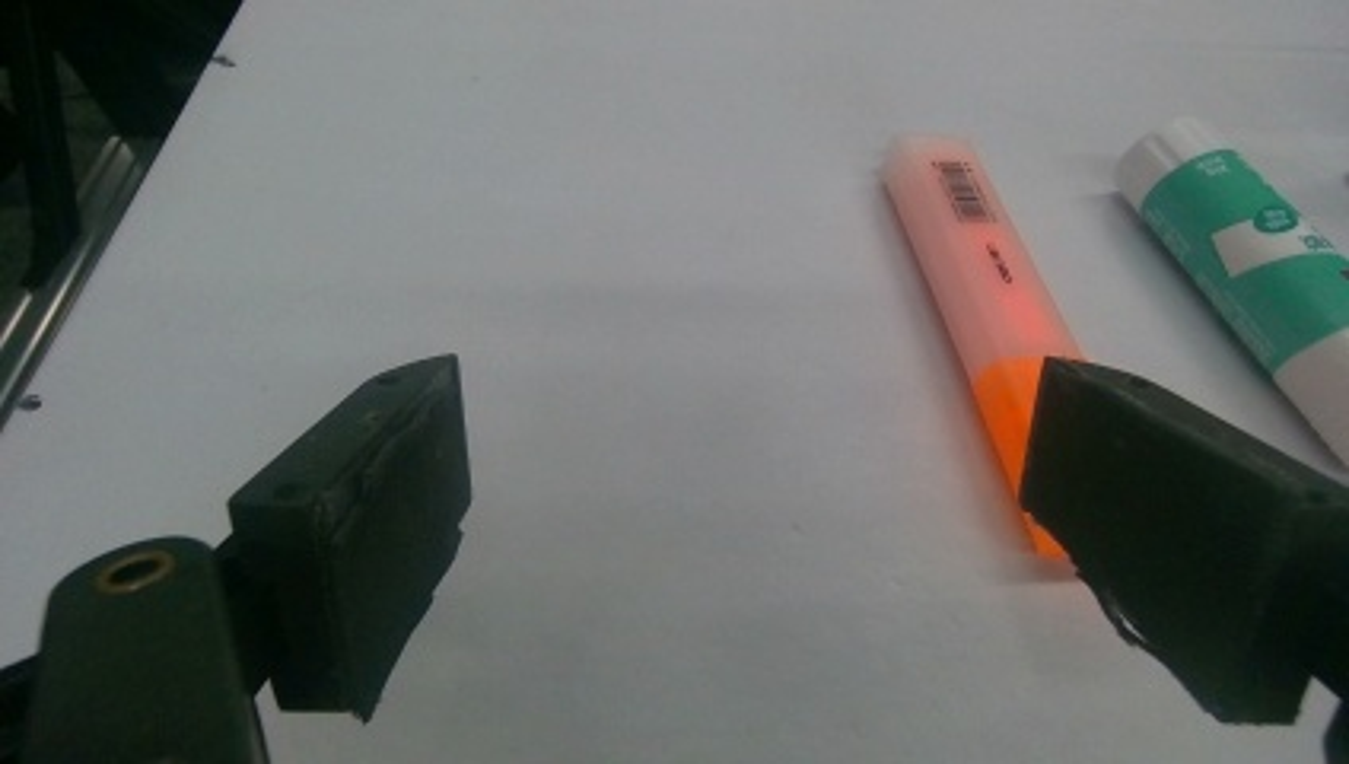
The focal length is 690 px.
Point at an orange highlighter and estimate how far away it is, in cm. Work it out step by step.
Position in the image: (984, 300)
Endpoints: (945, 322), (1042, 282)
Size in pixels = sqrt((1042 - 945)^2 + (322 - 282)^2) = 105 px
Real size: about 2.4 cm
Depth = focal length * real size / size in pixels = 690 * 2.4 / 105 = 15.8 cm
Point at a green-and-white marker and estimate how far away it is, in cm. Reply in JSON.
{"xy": [1258, 272], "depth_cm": 16.2}
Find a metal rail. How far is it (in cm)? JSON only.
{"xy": [49, 300], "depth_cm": 100.3}
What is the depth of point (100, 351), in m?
0.150
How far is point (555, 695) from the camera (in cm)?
11.8
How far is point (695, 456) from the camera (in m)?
0.145
